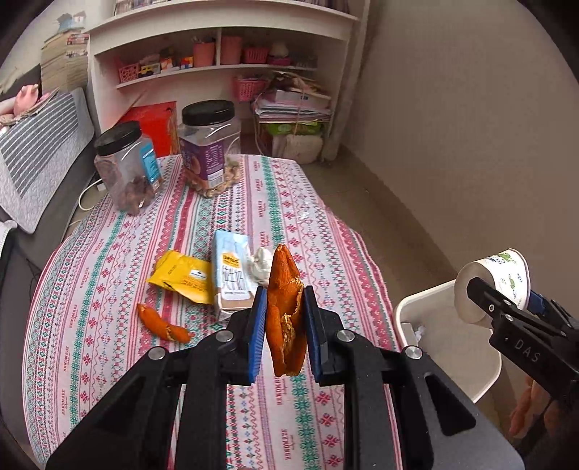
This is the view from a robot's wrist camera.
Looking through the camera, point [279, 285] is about 4.4 in away.
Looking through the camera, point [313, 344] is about 2.9 in away.
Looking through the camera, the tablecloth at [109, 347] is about 7.7 in away.
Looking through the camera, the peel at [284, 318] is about 4.1 in away.
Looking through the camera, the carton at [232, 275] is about 10.3 in away.
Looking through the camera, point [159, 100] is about 33.1 in away.
